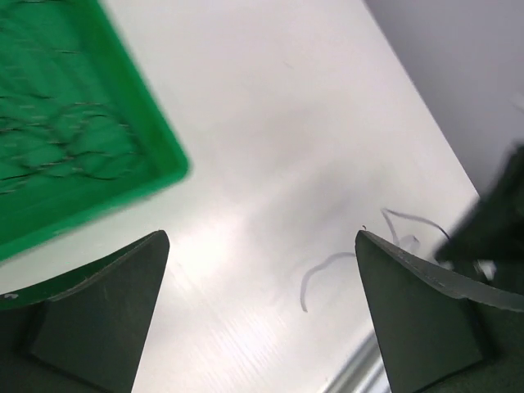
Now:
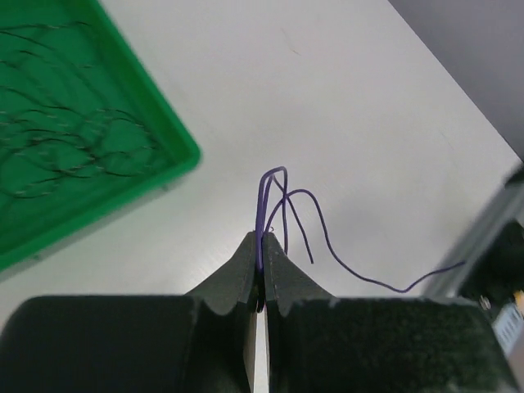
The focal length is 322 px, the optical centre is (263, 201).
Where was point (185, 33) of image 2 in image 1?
[179, 30]
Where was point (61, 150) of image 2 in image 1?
[31, 143]
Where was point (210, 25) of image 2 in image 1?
[206, 25]
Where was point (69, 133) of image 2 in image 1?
[41, 126]
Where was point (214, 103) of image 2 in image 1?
[203, 109]
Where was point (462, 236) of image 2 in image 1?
hidden
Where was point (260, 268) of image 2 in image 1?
on the gripper
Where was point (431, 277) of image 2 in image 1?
hidden
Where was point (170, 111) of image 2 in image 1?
[161, 116]
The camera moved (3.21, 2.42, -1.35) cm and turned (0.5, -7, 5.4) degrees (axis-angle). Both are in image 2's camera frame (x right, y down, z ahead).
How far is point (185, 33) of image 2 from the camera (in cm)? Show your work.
Match in image 1: (179, 30)
Lens distortion: small
Corrected for the turn = (179, 30) rotated by (-0.5, 7, -5.4) degrees = (205, 45)
Shift in x = 205 - 185 = 20 px
Pixels from centre = 205 - 263 = -58 px
Depth = (focal length * move right - pixels from centre * move ahead) / shift = (322 * 3.21 - (-58) * (-1.35)) / 20 = (1033.62 - 78.3) / 20 = 955.32 / 20 = 47.8 cm
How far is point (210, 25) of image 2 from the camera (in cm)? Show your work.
Match in image 1: (206, 25)
Lens distortion: small
Corrected for the turn = (206, 25) rotated by (-0.5, 7, -5.4) degrees = (230, 36)
Shift in x = 230 - 210 = 20 px
Pixels from centre = 230 - 263 = -33 px
Depth = (focal length * move right - pixels from centre * move ahead) / shift = (322 * 3.21 - (-33) * (-1.35)) / 20 = (1033.62 - 44.55) / 20 = 989.07 / 20 = 49.5 cm
